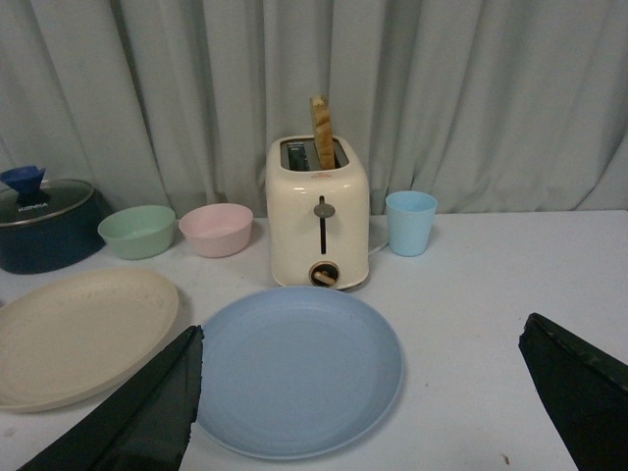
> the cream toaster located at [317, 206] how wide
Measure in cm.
about 12.5 centimetres
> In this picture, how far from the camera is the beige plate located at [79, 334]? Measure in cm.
about 46.5 centimetres
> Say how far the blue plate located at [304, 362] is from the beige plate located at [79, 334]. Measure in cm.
about 27.5 centimetres
